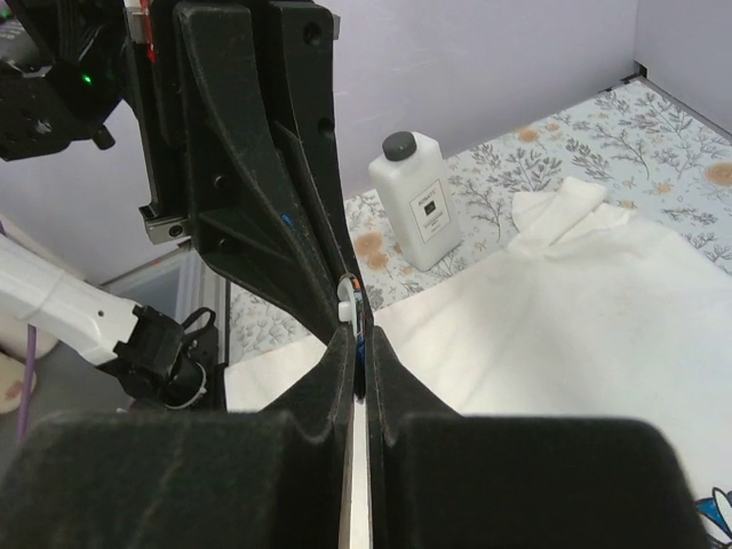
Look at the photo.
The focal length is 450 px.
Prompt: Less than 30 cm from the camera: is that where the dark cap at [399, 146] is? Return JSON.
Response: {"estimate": false}

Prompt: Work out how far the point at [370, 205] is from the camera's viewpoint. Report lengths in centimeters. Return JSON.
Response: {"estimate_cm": 71.0}

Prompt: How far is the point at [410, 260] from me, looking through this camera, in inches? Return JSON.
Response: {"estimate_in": 23.5}

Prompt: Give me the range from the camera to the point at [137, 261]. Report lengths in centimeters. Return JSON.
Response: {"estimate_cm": 82.3}

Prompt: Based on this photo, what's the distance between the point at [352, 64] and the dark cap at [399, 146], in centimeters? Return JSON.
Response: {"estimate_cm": 25.2}

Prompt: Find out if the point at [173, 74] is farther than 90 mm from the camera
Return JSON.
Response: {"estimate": true}

